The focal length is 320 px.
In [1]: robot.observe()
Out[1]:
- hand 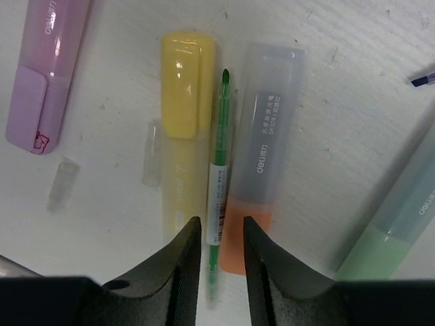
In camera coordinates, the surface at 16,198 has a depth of 19.5cm.
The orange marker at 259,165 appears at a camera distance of 15.0cm.
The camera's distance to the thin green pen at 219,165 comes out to 15.8cm.
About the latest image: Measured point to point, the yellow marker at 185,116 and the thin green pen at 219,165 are 3.0cm apart.
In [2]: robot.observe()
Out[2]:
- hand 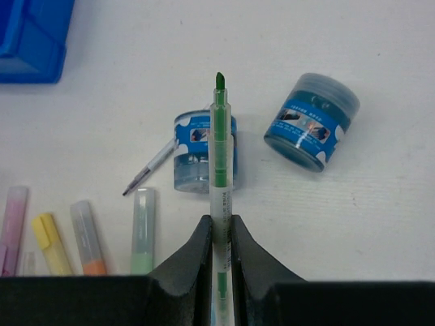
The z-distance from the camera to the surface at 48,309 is 3.2cm.
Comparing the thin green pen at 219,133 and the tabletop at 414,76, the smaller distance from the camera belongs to the thin green pen.
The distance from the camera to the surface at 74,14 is 46.3cm.
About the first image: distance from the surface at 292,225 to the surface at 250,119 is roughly 6.7cm
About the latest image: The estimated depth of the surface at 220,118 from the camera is 12.2cm.
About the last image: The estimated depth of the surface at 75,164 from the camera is 40.5cm.
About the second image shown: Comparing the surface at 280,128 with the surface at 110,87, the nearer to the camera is the surface at 280,128.
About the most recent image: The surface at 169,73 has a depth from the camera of 39.8cm.
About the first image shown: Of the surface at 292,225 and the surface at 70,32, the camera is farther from the surface at 292,225.
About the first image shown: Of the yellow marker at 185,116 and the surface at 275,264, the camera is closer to the surface at 275,264.
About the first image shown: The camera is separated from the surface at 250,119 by 14.6cm.
